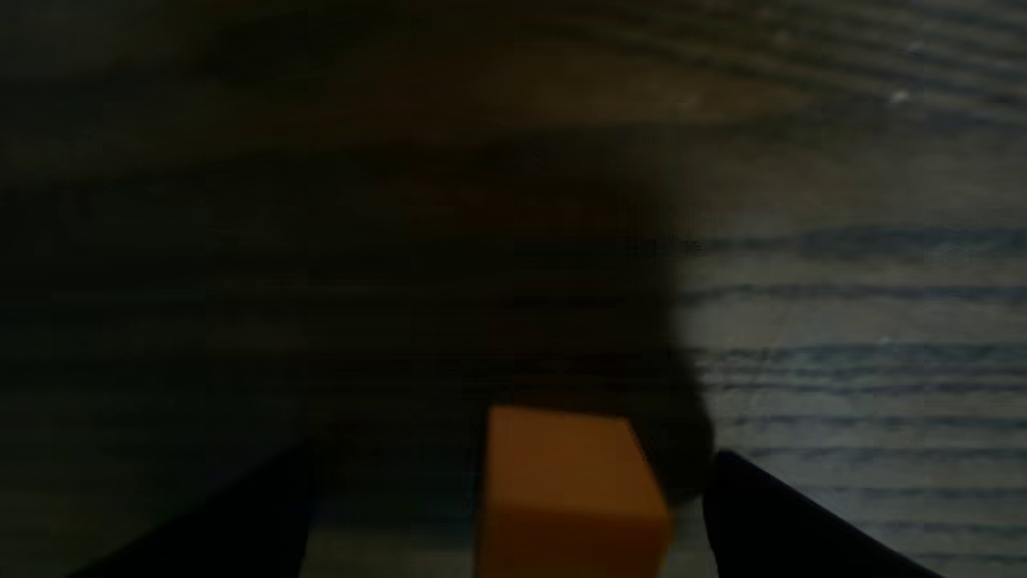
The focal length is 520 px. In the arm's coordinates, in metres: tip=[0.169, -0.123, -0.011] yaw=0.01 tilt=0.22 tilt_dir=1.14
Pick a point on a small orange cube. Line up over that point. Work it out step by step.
Small orange cube: pixel (572, 498)
Going straight down, the gripper lands at: (502, 474)
Gap right in the image ≈ 0.009 m
Gap up in the image ≈ 0.015 m (measured in the arm's xy plane; from this camera angle, the point appears below the landing spot)
Image right, in the arm's axes = (cos(yaw), sin(yaw)) = (cos(0.01), sin(0.01)) = (1.000, 0.010)
Image up, in the arm's axes = (-sin(yaw), cos(yaw)) = (-0.010, 1.000)
Move = gap right × image right + gap up × image up = 0.009 × (1.000, 0.010) + 0.015 × (-0.010, 1.000) = (0.009, 0.015) m
Target = tip + move = (0.169, -0.123) + (0.009, 0.015) = (0.178, -0.108) m
Length of the move = √(0.009² + 0.015²) = 0.017 m
Lined up before moving (within 0.02 m)? 0.017 < 0.02, so yes
